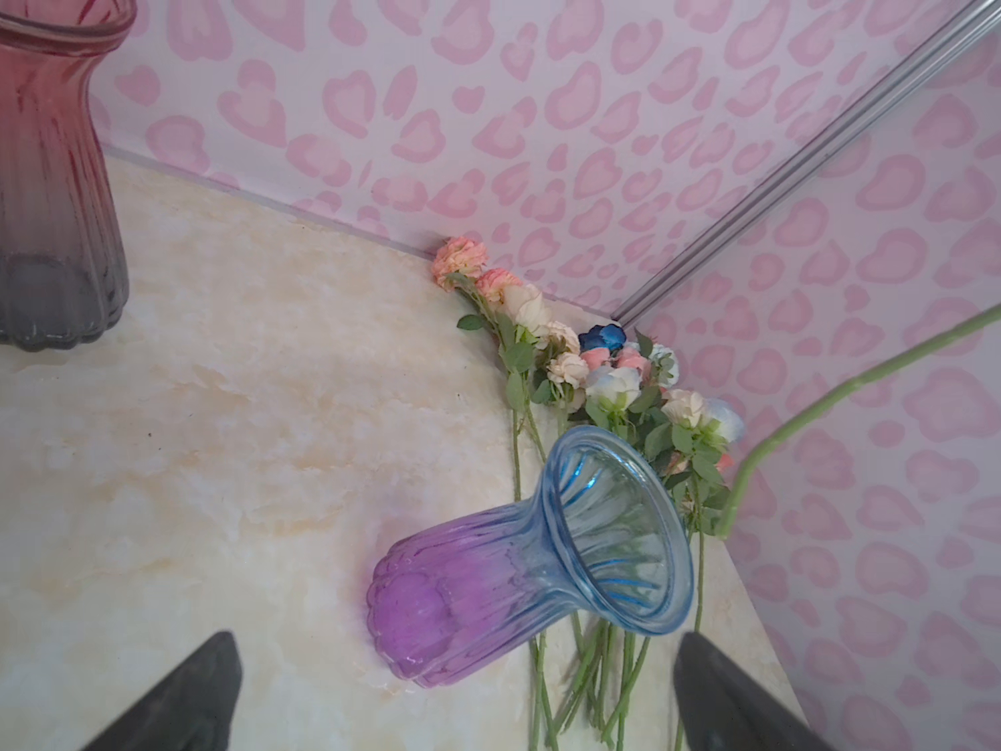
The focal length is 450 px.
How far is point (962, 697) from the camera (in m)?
0.541
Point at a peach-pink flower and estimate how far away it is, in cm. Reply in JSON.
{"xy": [463, 258], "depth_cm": 58.4}
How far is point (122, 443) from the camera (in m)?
0.318
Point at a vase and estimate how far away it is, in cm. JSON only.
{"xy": [472, 583], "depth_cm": 27.4}
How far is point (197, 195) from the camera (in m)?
0.464
